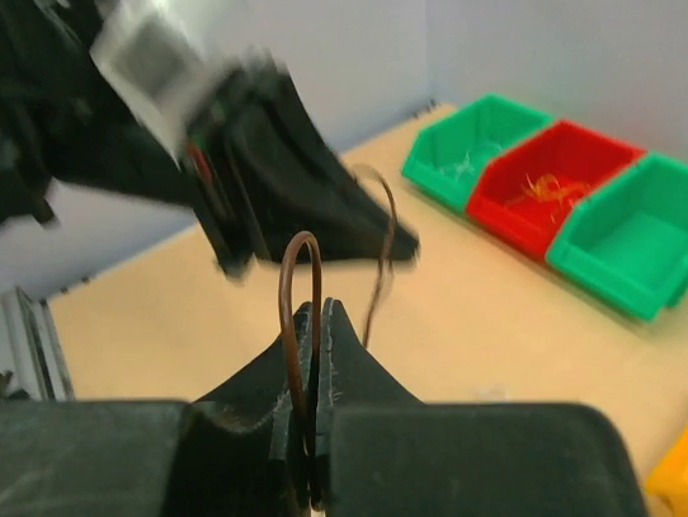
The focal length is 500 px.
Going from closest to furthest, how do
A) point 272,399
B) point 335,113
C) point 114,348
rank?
point 272,399, point 114,348, point 335,113

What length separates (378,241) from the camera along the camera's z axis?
0.872ft

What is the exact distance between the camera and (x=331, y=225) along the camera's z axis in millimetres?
259

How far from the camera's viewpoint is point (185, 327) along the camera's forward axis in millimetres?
584

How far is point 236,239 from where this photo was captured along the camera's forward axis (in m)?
0.266

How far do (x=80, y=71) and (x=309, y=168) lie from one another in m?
0.115

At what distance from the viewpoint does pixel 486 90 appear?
0.806m

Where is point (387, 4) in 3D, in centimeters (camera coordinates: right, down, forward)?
(6.9, -39.9, 77.7)

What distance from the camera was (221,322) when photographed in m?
0.583

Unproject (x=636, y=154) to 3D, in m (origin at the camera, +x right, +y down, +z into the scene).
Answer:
(0.338, -0.120, 0.575)

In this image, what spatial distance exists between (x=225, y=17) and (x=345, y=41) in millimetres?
637

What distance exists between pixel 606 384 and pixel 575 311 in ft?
0.286

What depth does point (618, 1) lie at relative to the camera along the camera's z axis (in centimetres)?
56.2

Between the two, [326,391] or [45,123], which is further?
[45,123]

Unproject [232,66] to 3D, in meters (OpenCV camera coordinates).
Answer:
(-0.052, -0.090, 0.233)

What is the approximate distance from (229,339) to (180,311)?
0.085 metres

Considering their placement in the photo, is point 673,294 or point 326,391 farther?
point 673,294

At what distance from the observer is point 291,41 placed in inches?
28.25

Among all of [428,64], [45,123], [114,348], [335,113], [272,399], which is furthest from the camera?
[428,64]

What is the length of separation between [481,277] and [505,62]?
368 mm

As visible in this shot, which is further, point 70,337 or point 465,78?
point 465,78

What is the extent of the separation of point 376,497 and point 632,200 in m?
0.651

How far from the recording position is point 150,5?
0.165m
